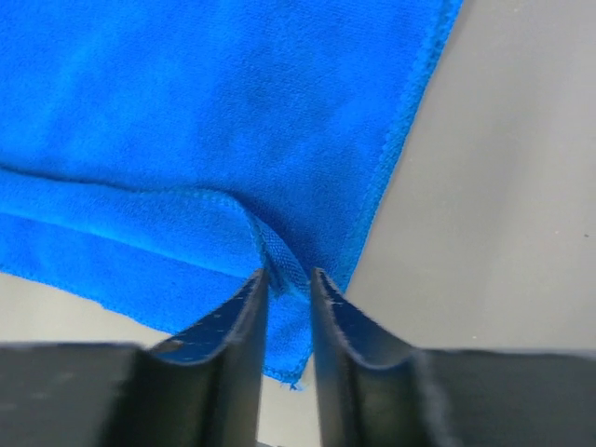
the spot at pixel x=163, y=430/the spot at pixel x=210, y=291 closer to camera: the spot at pixel x=163, y=430
the spot at pixel x=8, y=243 or the cloth at pixel x=214, y=121 farther away: the spot at pixel x=8, y=243
the spot at pixel x=146, y=382 to the cloth at pixel x=214, y=121 dist: 0.149 meters
